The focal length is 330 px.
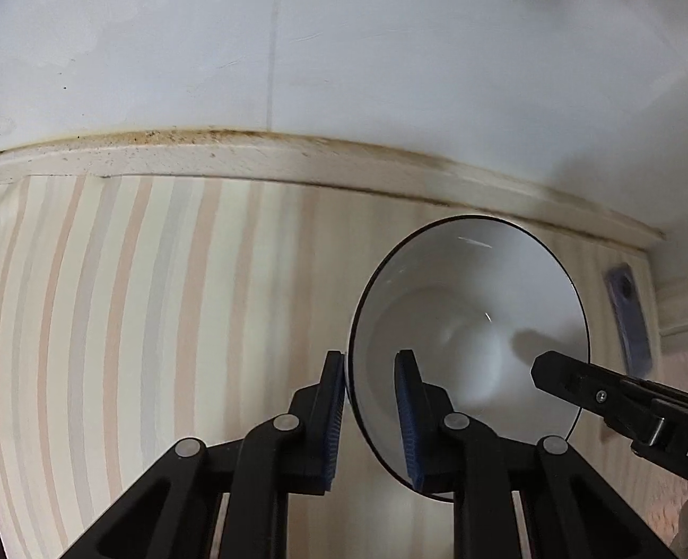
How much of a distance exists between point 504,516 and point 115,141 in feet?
1.087

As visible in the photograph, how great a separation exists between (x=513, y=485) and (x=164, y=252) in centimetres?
25.8

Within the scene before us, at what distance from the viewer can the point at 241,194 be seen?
0.251 metres

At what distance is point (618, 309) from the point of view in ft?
0.992

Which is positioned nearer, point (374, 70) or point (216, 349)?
point (374, 70)

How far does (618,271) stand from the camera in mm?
320

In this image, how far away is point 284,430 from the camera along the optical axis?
2.91 inches

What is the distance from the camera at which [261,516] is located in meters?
0.047

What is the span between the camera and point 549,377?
0.135m

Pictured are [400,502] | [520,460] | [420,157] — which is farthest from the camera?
[420,157]

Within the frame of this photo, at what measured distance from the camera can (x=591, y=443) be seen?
9.97 inches

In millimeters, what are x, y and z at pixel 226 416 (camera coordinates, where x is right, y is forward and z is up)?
(-85, 208, -98)

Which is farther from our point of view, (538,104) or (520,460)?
(538,104)

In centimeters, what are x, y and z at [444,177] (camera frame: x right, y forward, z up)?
(8.8, 26.7, 9.0)

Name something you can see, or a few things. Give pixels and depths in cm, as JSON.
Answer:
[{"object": "stained cream speckled backsplash ledge", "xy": [238, 160], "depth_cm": 24.8}, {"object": "bowl", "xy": [471, 315], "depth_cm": 16.4}]

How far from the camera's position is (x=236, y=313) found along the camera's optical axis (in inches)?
8.99

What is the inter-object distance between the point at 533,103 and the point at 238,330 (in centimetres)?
27.7
